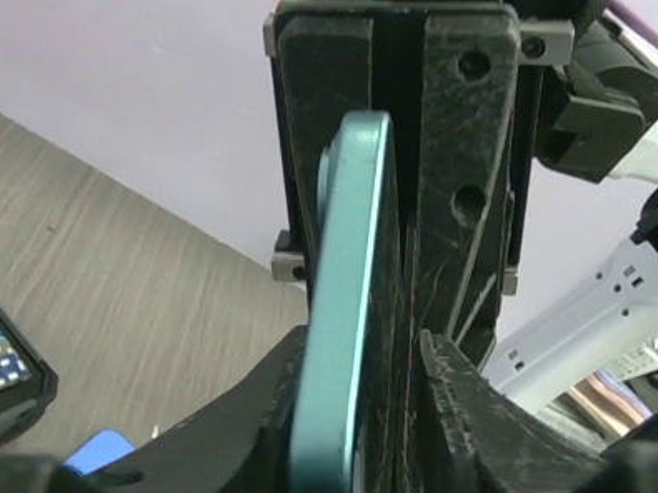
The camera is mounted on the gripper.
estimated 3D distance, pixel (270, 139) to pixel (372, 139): 662 mm
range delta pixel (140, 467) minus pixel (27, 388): -389 mm
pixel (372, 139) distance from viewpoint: 117 mm
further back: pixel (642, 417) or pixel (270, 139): pixel (642, 417)
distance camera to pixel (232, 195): 809 mm
